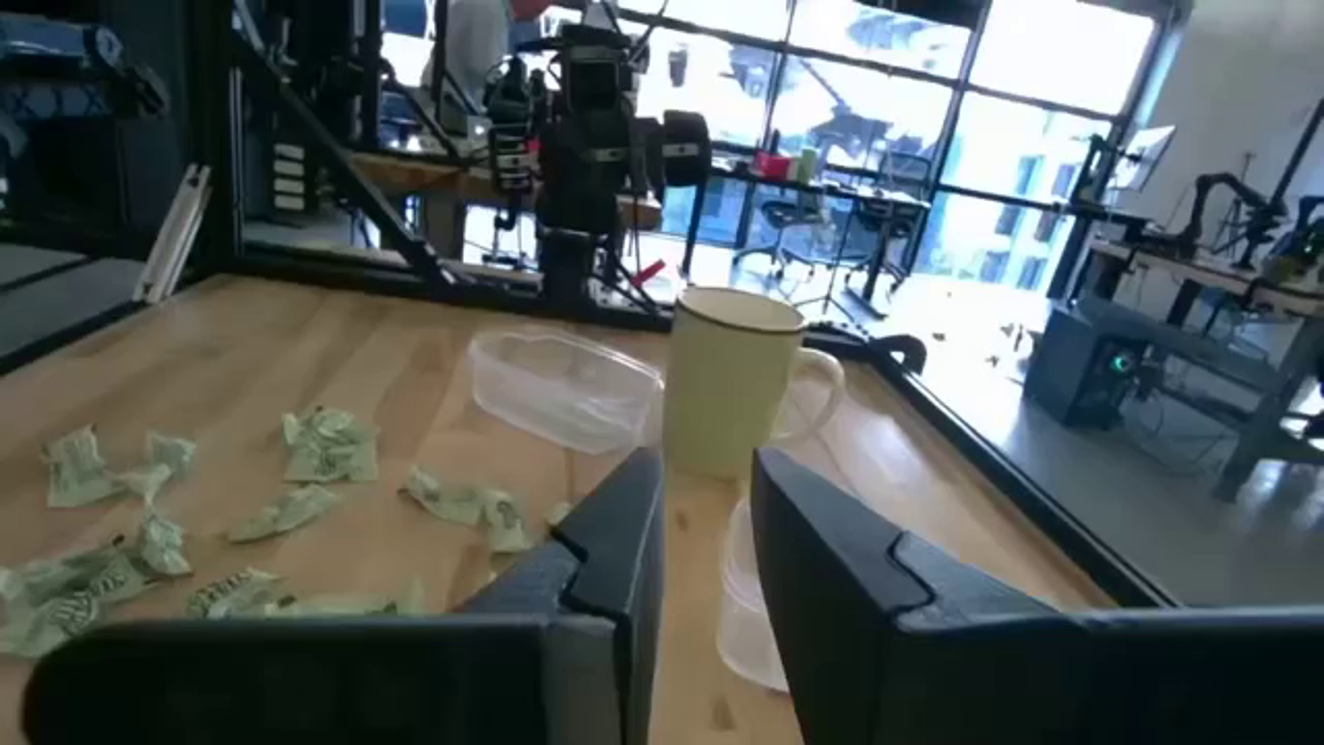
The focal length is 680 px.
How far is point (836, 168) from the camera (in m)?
4.569
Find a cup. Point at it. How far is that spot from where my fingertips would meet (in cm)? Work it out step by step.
Where the fingertips would meet: pixel (723, 483), depth ≈ 10.9 cm
Cup: pixel (737, 359), depth ≈ 44.2 cm
Forward = object depth - fingertip depth = 44.2 - 10.9 = 33.3 cm
Right of the fingertips ≈ 4.1 cm
Down from the fingertips ≈ -2.4 cm
Distance = sqrt(forward^2 + right^2 + down^2) = sqrt(33.3^2 + 4.1^2 + (-2.4)^2) = 33.6 cm
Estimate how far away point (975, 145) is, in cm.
451.6
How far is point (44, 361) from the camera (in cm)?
46.6
